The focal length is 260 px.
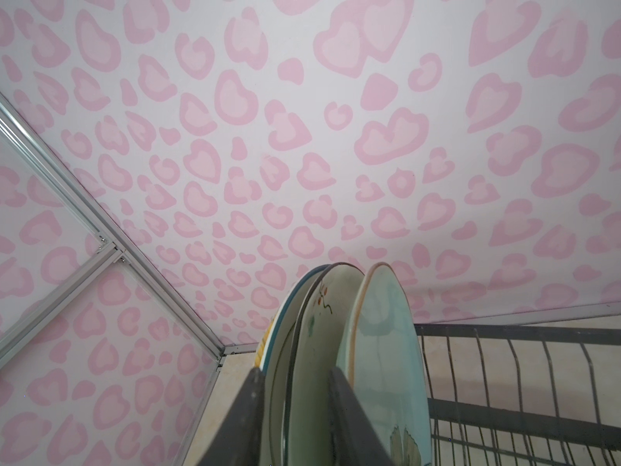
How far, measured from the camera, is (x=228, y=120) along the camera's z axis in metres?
0.408

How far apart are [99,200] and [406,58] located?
0.622 meters

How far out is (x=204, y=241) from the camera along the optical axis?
55.3cm

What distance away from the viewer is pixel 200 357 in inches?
28.46

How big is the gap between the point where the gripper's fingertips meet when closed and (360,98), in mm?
359

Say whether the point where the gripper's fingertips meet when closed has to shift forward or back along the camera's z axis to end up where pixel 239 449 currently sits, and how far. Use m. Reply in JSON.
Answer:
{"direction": "back", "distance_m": 0.035}

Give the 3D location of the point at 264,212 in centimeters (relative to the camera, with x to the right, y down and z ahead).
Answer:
(-8.9, -3.6, 48.8)

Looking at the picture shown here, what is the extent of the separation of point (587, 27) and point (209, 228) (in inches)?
23.26

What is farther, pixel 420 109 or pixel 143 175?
pixel 143 175

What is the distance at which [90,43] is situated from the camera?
37.1 centimetres

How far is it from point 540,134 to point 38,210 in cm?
82.2

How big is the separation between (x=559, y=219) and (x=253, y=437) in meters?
0.517

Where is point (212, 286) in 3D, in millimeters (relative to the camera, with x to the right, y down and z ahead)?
(-245, 122, 628)

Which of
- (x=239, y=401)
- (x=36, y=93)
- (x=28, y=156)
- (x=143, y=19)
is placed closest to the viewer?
(x=239, y=401)

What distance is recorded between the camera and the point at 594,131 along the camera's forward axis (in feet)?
1.133

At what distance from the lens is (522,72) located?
32.4 centimetres

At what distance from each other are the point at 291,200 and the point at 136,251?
408mm

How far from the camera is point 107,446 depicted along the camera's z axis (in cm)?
48.2

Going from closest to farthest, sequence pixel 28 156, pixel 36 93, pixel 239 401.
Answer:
pixel 239 401
pixel 36 93
pixel 28 156

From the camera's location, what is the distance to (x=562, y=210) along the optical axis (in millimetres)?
403

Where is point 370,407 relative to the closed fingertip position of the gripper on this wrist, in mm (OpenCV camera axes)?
(43, 47, 65)

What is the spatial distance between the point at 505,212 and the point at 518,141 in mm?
101

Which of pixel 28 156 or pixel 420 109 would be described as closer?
pixel 420 109

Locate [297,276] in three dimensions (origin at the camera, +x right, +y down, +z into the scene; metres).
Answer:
(-0.032, 0.088, 0.562)

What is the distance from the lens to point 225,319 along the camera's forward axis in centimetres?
69.5

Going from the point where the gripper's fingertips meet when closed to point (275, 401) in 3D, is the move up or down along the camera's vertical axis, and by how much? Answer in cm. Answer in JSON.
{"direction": "down", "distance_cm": 2.1}

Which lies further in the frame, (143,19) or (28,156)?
(28,156)
